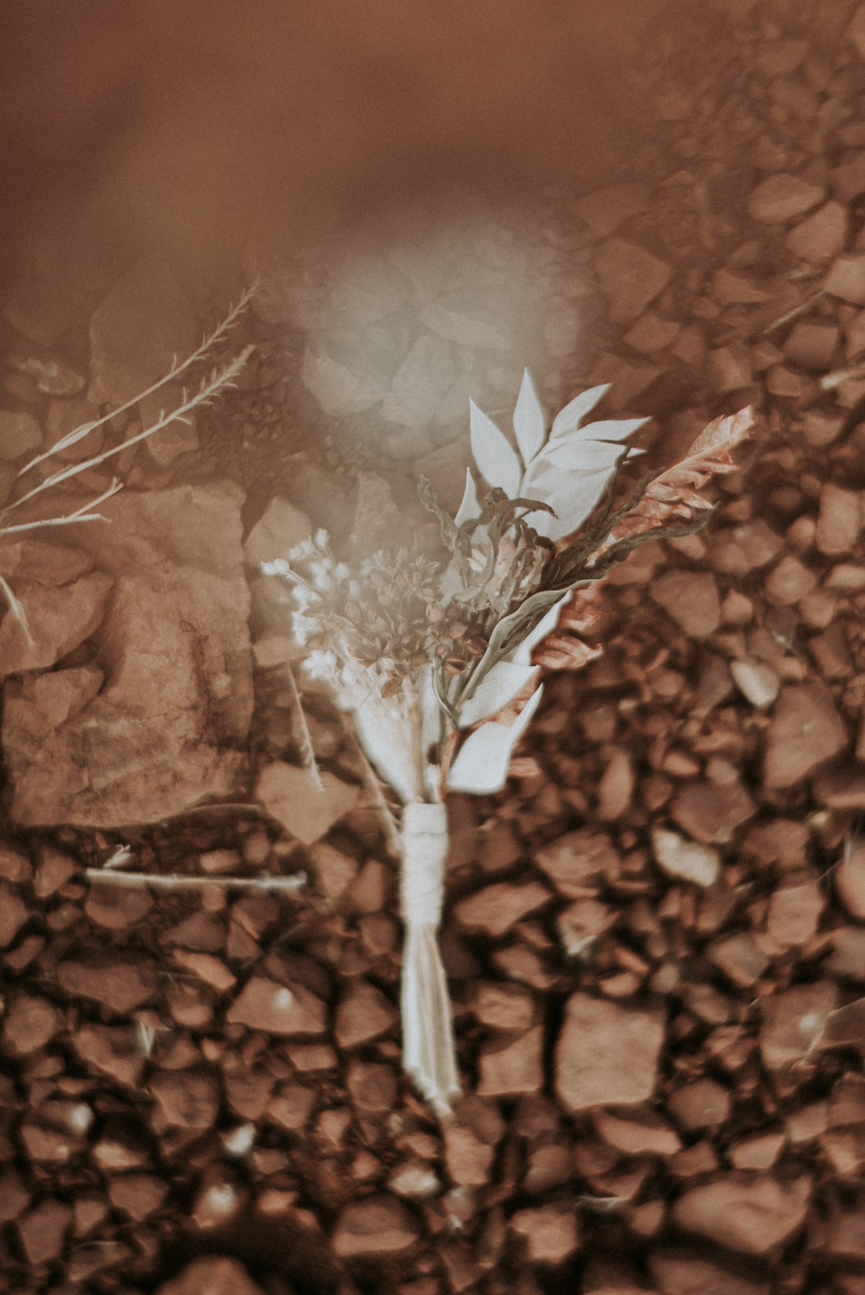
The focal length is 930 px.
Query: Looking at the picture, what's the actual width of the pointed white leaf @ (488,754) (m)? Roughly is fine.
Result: Roughly 0.01 meters.
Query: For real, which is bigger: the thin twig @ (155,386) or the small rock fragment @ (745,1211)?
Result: my pick is the thin twig
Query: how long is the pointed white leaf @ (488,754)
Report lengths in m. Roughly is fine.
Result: About 0.03 meters.
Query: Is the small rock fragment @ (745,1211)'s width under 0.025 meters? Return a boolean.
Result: True
